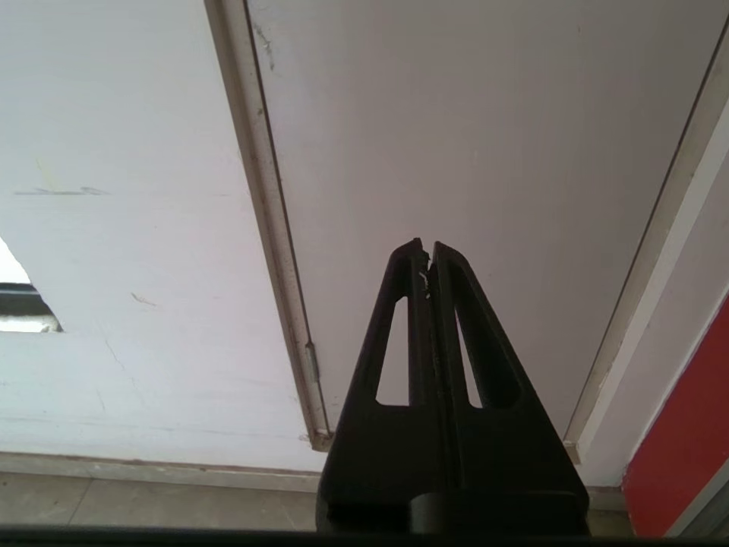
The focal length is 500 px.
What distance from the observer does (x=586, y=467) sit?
0.987m

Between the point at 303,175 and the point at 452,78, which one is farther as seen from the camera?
the point at 303,175

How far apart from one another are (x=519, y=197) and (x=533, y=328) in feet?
0.834

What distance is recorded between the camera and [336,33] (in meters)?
0.542

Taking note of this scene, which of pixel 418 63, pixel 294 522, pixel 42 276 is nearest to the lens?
pixel 418 63

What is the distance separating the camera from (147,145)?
0.618 m

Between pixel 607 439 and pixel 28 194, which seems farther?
pixel 607 439

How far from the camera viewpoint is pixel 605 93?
0.549 metres

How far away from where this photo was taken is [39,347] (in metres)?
0.908

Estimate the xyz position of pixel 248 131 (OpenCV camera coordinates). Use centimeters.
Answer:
(-14.3, -17.6, 61.9)

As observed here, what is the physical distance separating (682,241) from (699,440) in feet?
1.042

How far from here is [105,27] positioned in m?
0.533

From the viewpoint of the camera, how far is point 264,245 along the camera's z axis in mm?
710

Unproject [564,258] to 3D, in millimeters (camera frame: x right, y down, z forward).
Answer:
(289, -22, 700)

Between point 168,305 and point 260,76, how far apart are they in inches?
15.86

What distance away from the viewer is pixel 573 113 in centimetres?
56.7

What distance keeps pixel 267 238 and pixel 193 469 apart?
70.3cm

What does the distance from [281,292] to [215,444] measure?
485 millimetres

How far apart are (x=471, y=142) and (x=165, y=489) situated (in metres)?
1.069

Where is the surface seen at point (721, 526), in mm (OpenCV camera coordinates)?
(544, 387, 718)

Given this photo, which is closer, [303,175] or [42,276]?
[303,175]

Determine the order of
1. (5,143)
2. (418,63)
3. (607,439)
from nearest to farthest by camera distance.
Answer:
(418,63) → (5,143) → (607,439)

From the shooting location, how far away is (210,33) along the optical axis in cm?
52.5
